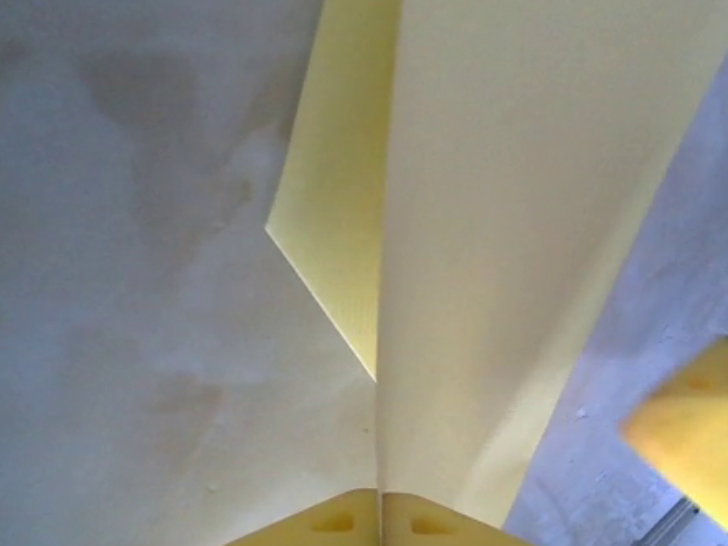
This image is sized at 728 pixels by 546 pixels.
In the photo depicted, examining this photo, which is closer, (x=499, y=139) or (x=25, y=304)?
(x=25, y=304)

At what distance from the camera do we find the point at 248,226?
0.231 feet

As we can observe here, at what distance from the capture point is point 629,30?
103 millimetres

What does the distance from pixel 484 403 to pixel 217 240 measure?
0.081 metres

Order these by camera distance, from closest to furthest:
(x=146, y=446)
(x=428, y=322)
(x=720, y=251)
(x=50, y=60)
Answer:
(x=50, y=60)
(x=146, y=446)
(x=428, y=322)
(x=720, y=251)

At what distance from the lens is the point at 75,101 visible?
0.052m

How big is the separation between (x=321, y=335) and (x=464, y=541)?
0.032 meters

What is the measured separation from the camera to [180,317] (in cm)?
7.0

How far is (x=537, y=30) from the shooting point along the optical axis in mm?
86

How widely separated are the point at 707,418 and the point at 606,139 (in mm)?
74

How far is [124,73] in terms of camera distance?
54 mm

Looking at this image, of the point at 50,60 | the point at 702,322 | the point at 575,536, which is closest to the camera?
the point at 50,60

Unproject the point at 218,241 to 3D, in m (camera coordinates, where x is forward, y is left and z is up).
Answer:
(0.069, 0.015, 0.003)

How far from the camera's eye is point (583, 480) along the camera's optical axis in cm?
23.9

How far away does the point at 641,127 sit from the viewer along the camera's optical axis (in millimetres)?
123

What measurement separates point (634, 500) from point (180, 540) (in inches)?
12.96

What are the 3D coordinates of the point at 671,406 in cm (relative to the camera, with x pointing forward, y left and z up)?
(14.6, -7.0, -3.1)

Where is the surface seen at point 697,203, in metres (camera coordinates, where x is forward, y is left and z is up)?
(0.176, -0.091, 0.019)

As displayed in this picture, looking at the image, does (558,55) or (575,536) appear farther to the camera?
(575,536)

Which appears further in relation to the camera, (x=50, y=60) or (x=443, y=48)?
(x=443, y=48)

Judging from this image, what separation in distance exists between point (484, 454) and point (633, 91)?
0.272ft

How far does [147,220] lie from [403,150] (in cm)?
3.2

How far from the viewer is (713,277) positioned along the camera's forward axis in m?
0.232
